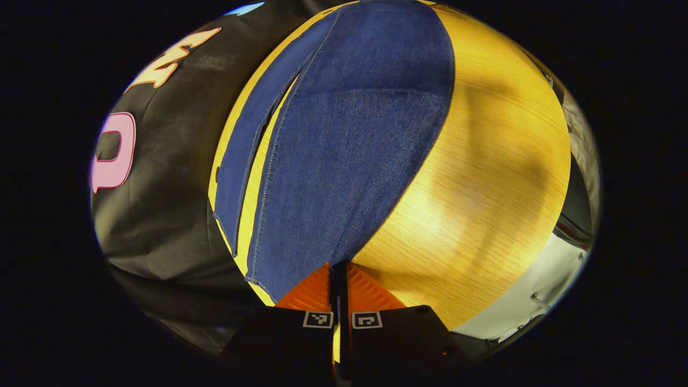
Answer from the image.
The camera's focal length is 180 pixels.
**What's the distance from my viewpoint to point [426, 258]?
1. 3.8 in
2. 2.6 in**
1. 3.8 in

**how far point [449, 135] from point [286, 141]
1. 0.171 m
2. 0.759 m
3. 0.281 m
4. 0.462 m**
1. 0.171 m

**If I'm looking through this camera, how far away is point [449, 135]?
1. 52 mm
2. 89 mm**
2. 89 mm

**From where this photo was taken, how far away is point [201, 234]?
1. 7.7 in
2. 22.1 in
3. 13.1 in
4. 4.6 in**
2. 22.1 in

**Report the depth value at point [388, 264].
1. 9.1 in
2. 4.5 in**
2. 4.5 in

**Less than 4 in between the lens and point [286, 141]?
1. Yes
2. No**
2. No

